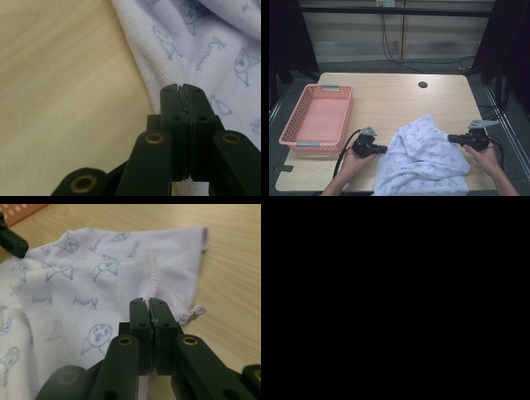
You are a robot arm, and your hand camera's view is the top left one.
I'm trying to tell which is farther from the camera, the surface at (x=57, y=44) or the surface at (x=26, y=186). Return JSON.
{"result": "surface at (x=57, y=44)"}

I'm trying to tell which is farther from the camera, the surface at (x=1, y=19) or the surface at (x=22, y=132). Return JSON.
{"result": "surface at (x=1, y=19)"}

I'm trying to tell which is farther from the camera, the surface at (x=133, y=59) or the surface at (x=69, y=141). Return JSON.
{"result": "surface at (x=133, y=59)"}

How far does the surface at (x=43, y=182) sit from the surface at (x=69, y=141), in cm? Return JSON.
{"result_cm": 1.9}

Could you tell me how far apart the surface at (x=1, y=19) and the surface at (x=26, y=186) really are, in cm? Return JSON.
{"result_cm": 8.8}

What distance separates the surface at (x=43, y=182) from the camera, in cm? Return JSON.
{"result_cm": 9.9}

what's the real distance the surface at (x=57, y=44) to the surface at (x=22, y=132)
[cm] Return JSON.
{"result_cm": 5.0}

